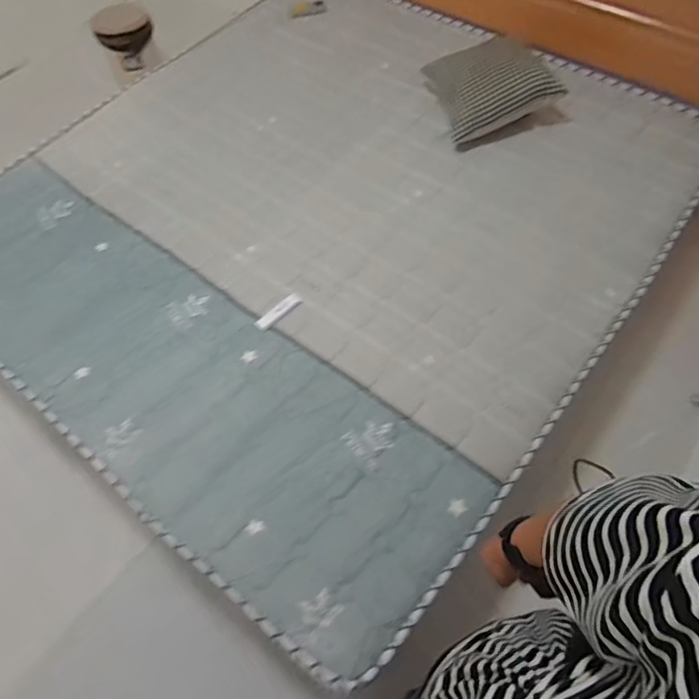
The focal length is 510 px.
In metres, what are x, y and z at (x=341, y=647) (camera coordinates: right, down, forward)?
(-0.017, 0.551, 0.933)

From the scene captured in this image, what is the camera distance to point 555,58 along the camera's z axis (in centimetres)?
189.3

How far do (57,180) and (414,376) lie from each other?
1220 mm

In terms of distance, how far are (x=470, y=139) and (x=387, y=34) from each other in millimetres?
614

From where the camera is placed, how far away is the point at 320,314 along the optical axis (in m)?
1.315

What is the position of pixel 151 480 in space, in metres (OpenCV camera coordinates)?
(-0.428, 0.283, 1.071)

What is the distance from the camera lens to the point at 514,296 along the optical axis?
4.472ft

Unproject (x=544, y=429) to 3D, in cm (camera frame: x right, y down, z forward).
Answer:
(43.5, 18.2, 118.1)

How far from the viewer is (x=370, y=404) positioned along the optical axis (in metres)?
1.189

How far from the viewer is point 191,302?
1310 mm

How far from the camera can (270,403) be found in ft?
3.826

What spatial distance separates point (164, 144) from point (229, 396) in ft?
3.163

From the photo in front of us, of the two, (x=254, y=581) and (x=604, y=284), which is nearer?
(x=254, y=581)

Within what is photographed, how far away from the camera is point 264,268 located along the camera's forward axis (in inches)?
54.90

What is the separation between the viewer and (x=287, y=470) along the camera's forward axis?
1092mm

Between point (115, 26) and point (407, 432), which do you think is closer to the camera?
point (407, 432)

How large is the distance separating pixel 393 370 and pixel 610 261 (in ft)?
2.249

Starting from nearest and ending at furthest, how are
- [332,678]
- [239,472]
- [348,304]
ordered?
1. [332,678]
2. [239,472]
3. [348,304]

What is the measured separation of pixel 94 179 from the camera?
5.053 feet

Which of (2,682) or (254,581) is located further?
(2,682)

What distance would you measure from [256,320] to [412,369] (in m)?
0.410

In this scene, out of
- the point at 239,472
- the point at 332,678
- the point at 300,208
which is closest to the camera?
the point at 332,678

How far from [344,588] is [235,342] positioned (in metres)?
0.614
